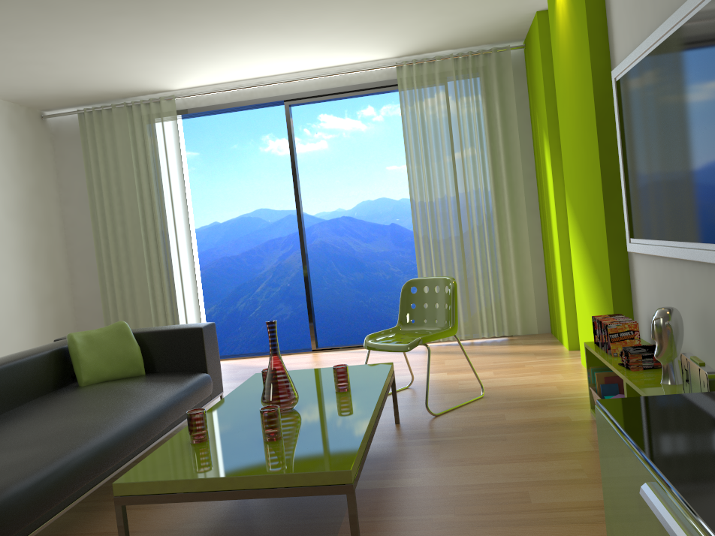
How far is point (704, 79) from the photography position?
2280mm

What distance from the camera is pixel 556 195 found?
17.0ft

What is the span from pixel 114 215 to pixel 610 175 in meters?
4.73

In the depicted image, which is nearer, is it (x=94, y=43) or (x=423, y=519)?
(x=423, y=519)

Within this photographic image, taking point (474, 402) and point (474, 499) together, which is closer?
point (474, 499)

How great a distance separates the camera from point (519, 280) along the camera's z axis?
5.99 meters

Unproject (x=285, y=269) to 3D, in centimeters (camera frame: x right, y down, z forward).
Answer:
(-137, 2, 1256)

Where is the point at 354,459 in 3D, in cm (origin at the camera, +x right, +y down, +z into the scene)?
(-1, 63, 219)

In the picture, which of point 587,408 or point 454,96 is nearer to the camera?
point 587,408

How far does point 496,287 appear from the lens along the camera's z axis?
604cm

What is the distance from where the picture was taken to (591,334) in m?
4.29

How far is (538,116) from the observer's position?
5.58 meters

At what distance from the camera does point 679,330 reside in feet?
8.32

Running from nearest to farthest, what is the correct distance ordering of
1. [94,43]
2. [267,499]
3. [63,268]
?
[267,499]
[94,43]
[63,268]

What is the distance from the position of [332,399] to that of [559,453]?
1.05m

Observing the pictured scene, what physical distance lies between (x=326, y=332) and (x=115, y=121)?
7.01 m

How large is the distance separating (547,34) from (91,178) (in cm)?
440

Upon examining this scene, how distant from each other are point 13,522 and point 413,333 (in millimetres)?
2616

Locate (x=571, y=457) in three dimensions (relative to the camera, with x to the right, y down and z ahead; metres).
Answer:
(0.94, 0.84, 2.95)

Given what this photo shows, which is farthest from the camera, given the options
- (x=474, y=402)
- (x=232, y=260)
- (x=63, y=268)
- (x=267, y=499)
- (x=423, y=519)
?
(x=232, y=260)

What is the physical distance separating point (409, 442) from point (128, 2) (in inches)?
121

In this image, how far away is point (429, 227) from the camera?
607 centimetres

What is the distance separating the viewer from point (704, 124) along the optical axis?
2.32 metres
